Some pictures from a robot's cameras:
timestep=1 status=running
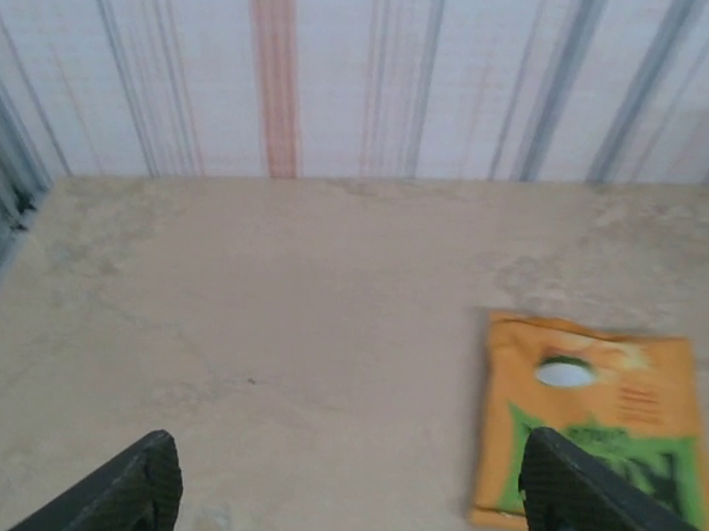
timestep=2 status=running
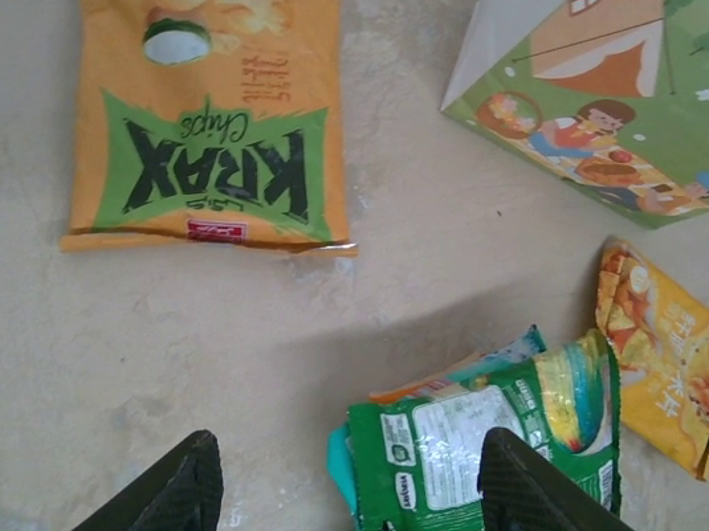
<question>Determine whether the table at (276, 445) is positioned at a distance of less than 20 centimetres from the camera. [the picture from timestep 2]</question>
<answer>no</answer>
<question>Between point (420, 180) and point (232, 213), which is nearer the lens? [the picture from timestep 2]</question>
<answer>point (232, 213)</answer>
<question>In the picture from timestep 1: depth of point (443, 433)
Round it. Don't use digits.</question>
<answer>thirty-eight centimetres</answer>
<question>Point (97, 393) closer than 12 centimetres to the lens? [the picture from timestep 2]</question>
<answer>no</answer>
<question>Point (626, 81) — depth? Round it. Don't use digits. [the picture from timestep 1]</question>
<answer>fifty centimetres</answer>
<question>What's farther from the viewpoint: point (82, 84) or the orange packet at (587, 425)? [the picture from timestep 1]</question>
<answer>point (82, 84)</answer>
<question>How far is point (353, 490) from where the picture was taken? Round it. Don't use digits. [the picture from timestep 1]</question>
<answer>thirty-five centimetres</answer>
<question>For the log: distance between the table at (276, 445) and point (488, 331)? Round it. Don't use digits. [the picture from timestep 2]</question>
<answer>sixteen centimetres</answer>
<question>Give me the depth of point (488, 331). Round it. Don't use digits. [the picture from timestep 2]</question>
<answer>thirty-six centimetres</answer>
